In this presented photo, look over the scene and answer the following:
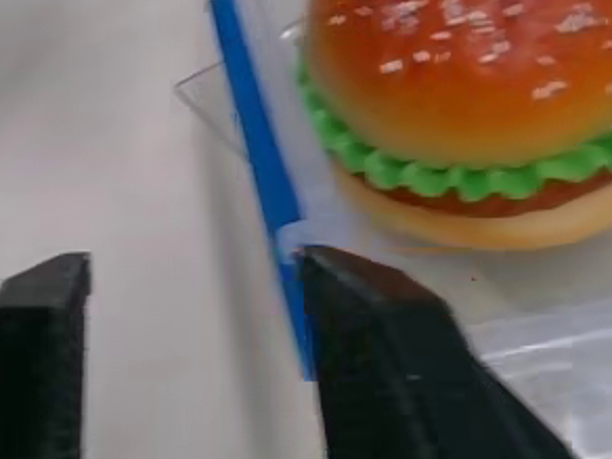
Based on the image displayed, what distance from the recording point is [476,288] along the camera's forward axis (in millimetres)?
257

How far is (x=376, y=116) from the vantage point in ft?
0.685

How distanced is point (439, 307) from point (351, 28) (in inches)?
5.62

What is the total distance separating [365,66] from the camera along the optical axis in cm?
20.8

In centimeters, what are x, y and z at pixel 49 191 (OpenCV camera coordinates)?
(-10.5, -1.6, 33.0)

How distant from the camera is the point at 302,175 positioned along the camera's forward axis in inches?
7.81

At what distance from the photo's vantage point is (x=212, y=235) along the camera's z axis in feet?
0.965

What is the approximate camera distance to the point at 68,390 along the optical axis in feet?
0.247

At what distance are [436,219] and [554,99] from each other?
4.3cm

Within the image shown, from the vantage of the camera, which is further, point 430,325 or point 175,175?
point 175,175

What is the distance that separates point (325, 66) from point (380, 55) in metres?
0.018

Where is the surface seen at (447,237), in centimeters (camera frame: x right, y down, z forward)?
(3.6, 0.2, 22.8)

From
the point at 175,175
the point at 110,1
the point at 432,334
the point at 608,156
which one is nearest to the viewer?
the point at 432,334

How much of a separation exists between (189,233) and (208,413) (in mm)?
75

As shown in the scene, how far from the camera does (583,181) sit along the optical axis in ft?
0.698

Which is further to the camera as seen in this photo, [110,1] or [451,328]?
[110,1]

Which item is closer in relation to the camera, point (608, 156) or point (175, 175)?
point (608, 156)

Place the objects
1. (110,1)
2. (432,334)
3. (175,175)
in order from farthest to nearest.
(110,1) > (175,175) > (432,334)

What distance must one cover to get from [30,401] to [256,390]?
187mm

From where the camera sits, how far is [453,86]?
0.198m

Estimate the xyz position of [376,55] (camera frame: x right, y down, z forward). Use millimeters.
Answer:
(16, -42, 206)

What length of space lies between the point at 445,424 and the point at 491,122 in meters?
0.142

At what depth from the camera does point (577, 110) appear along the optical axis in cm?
20.1
